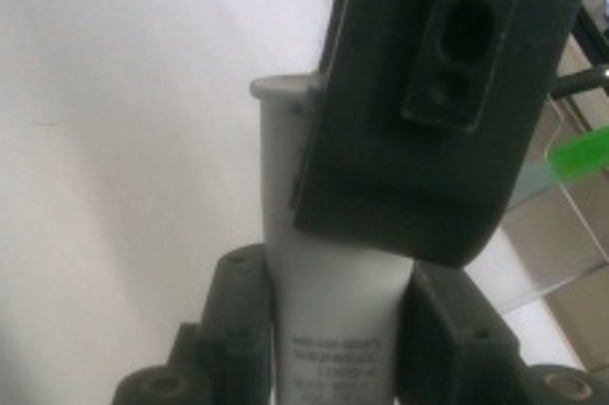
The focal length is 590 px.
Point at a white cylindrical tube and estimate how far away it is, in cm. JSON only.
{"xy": [339, 282], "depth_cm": 7.9}
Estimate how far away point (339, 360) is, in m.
0.082
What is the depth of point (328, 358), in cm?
8.2
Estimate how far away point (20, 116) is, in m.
0.169
